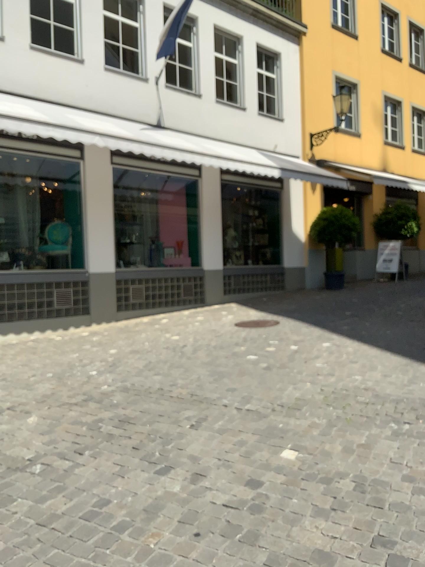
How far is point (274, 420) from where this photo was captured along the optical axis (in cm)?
353

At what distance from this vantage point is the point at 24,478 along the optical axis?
9.00ft

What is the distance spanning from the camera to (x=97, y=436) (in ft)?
10.9

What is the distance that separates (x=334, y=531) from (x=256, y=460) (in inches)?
30.1

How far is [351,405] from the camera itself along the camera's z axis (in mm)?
3844

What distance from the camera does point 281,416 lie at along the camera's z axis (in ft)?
11.9

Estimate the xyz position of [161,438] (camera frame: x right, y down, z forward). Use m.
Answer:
(-0.35, 1.07, 3.25)

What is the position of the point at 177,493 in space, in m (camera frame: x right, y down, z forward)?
(-0.19, 1.13, 2.54)

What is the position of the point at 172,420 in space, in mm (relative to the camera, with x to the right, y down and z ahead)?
(-306, 1043, 3566)

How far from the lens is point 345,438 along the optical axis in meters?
3.19

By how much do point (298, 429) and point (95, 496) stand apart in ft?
4.89

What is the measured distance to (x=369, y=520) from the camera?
7.46 ft

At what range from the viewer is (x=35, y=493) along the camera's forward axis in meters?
2.57

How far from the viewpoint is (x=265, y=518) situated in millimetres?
2312
